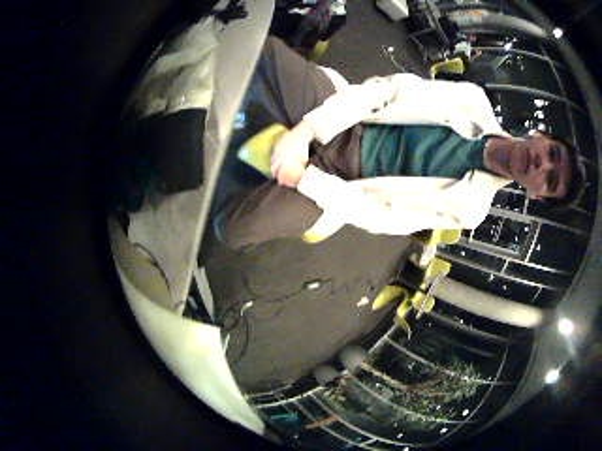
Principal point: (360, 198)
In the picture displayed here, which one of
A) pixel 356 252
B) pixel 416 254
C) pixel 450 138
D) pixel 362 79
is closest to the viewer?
pixel 450 138

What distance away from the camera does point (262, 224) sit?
33.8 cm

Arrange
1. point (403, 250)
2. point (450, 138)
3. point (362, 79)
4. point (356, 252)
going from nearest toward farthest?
point (450, 138) < point (362, 79) < point (356, 252) < point (403, 250)

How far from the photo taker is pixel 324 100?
349mm

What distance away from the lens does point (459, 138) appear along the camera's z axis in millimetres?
306

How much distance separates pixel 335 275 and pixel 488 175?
1454mm

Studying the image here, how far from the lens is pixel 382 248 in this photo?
6.027 feet

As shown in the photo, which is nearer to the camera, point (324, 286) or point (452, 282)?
point (324, 286)

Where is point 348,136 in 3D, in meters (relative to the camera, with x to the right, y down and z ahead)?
(-0.039, -0.200, 0.429)

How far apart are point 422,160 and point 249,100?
2.181ft

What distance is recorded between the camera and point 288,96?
1.017 feet

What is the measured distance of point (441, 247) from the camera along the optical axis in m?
3.307

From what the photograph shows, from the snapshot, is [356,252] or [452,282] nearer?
[356,252]

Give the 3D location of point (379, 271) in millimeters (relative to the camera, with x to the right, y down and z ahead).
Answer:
(257, 1053, 1892)

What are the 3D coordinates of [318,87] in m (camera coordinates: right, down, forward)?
(-0.119, -0.312, 0.321)

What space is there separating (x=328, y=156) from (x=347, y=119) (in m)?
0.132

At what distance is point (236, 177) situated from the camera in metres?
0.444

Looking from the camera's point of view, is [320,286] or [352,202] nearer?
[352,202]

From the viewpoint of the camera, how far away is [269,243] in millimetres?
836

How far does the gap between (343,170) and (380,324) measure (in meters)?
3.653

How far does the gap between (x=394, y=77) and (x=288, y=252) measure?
117.5 centimetres

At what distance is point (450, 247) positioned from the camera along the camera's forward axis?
10.911 ft

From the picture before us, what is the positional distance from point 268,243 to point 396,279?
7.557 ft
